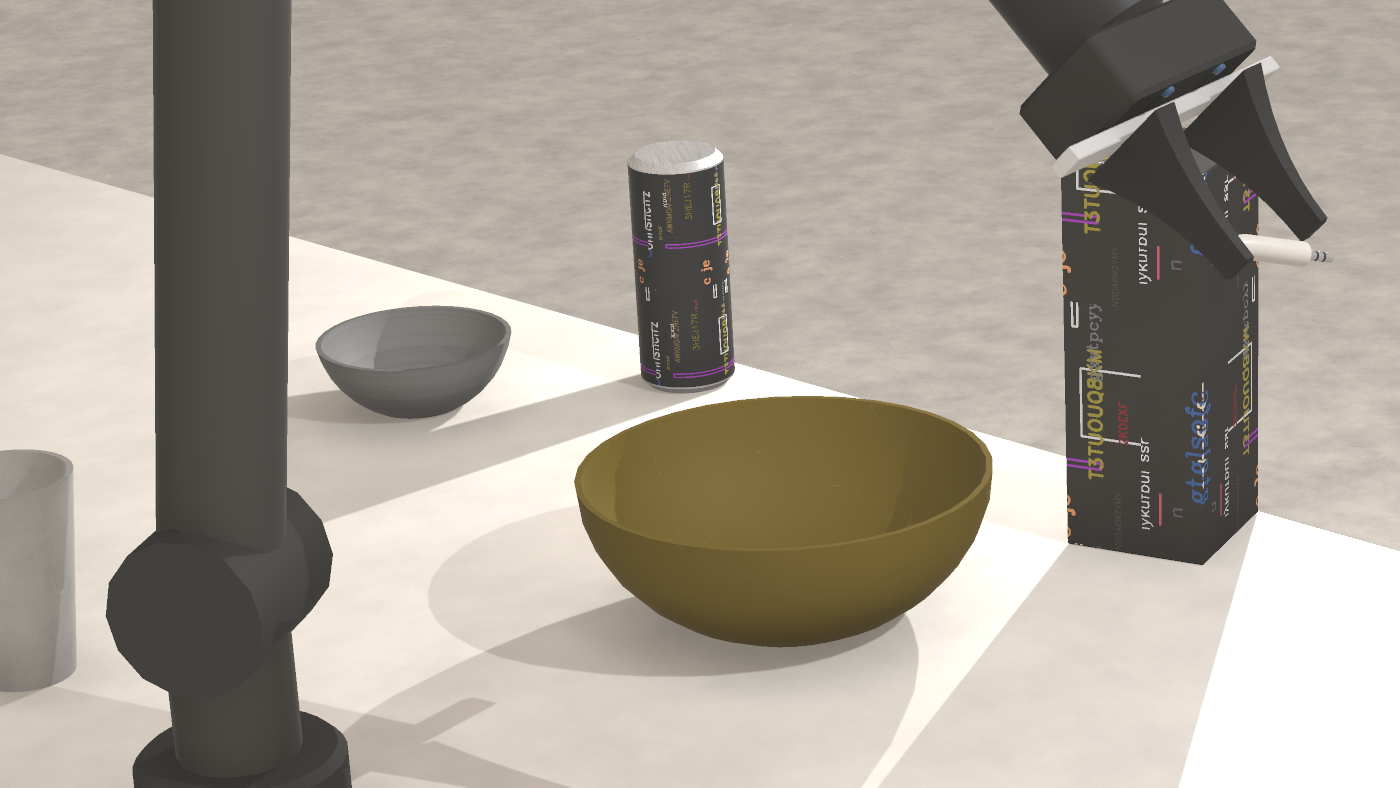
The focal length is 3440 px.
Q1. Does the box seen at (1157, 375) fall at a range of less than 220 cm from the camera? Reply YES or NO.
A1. YES

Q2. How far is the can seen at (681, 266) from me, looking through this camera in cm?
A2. 189 cm

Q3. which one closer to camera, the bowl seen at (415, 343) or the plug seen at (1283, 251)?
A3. the plug

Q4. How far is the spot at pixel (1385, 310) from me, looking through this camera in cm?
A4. 422 cm

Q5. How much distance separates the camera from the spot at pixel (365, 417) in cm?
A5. 192 cm

